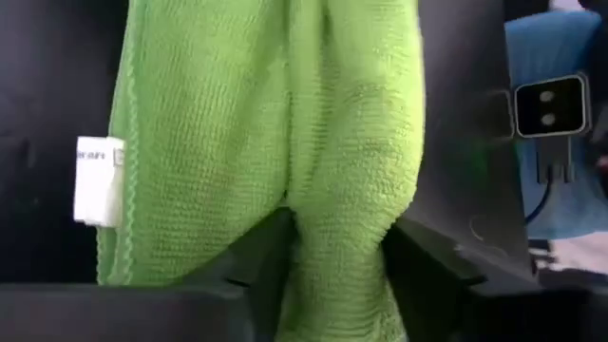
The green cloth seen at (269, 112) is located 4.6 centimetres from the end effector's fingertips.
